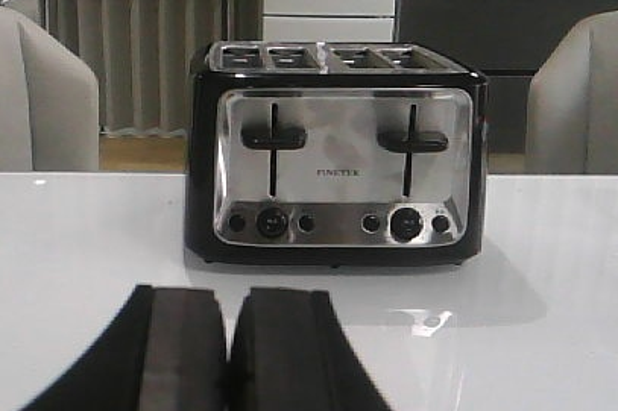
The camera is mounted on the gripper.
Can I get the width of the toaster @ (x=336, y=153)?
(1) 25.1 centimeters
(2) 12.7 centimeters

(1) 25.1 centimeters

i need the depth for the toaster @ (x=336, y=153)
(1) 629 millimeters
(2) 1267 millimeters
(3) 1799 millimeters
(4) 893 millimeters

(1) 629 millimeters

